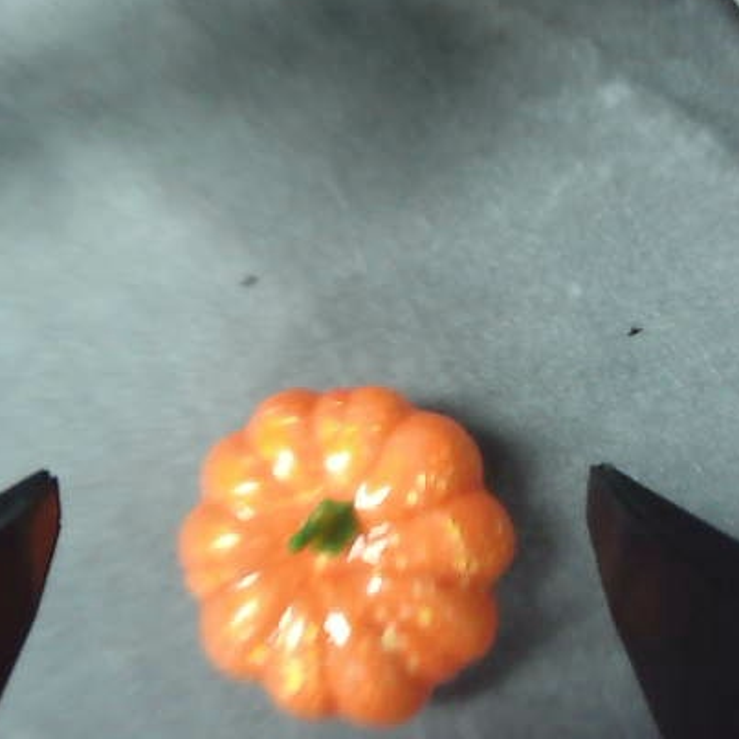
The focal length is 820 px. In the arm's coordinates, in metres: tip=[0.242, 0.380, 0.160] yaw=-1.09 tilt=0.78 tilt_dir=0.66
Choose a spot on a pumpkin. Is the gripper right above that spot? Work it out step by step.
Pumpkin: pixel (349, 576)
Going straight down, the gripper lands at: (381, 549)
Gap right in the image ≈ -0.008 m
Gap up in the image ≈ -0.006 m
Image right, in the arm's axes = (cos(yaw), sin(yaw)) = (cos(-1.09), sin(-1.09)) = (0.462, -0.887)
Image up, in the arm's axes = (-sin(yaw), cos(yaw)) = (0.887, 0.462)
Move = gap right × image right + gap up × image up = -0.008 × (0.462, -0.887) + (-0.006) × (0.887, 0.462) = (-0.009, 0.004) m
Target = tip + move = (0.242, 0.380) + (-0.009, 0.004) = (0.233, 0.384) m
Length of the move = √((-0.009)² + 0.004²) = 0.010 m
Lined up (within 0.02 m)? 0.010 < 0.02, so yes
